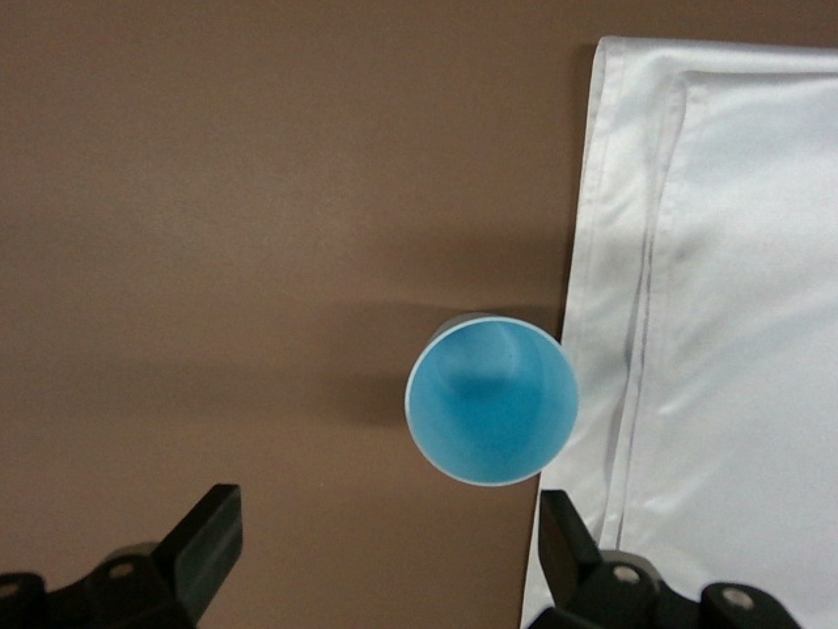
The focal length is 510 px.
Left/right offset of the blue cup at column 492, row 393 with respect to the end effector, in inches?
2.0 in right

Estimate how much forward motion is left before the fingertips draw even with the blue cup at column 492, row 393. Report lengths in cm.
~14.1 cm

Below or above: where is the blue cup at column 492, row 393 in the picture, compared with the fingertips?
Above

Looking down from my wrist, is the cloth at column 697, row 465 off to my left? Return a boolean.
False

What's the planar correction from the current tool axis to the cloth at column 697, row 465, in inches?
7.0 in right / 1.6 in down

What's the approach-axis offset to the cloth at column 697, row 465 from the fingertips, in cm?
~14.4 cm

